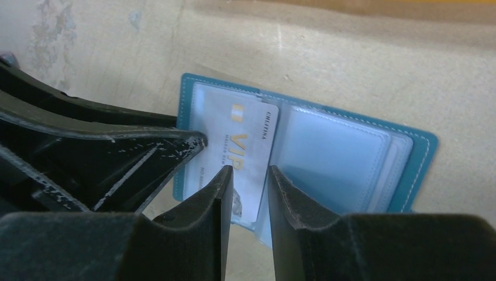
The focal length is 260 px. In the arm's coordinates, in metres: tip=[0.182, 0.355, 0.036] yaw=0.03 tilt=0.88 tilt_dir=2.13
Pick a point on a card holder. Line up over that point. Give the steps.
Card holder: pixel (354, 157)
Where the gripper would land: (268, 162)
Gap right in the picture ≈ 0.053 m
Gap up in the picture ≈ 0.009 m
Picture right, in the arm's axes = (cos(yaw), sin(yaw)) = (cos(0.03), sin(0.03)) = (1.000, 0.030)
Picture up, in the arm's axes = (-sin(yaw), cos(yaw)) = (-0.030, 1.000)
Move = gap right · picture right + gap up · picture up = 0.053 · (1.000, 0.030) + 0.009 · (-0.030, 1.000) = (0.053, 0.011) m
Goal = tip + move = (0.182, 0.355) + (0.053, 0.011) = (0.235, 0.366) m
Length of the move = √(0.053² + 0.011²) = 0.054 m
Already lined up (within 0.02 m)? 0.054 ≥ 0.02, so no
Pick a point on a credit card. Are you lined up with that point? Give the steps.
Credit card: pixel (236, 120)
Where the gripper would land: (268, 162)
Gap right in the picture ≈ -0.022 m
Gap up in the picture ≈ 0.028 m
Picture right, in the arm's axes = (cos(yaw), sin(yaw)) = (cos(0.03), sin(0.03)) = (1.000, 0.030)
Picture up, in the arm's axes = (-sin(yaw), cos(yaw)) = (-0.030, 1.000)
Move = gap right · picture right + gap up · picture up = -0.022 · (1.000, 0.030) + 0.028 · (-0.030, 1.000) = (-0.023, 0.027) m
Goal = tip + move = (0.182, 0.355) + (-0.023, 0.027) = (0.159, 0.382) m
Length of the move = √((-0.023)² + 0.027²) = 0.035 m
Lined up (within 0.02 m)? 0.035 ≥ 0.02, so no
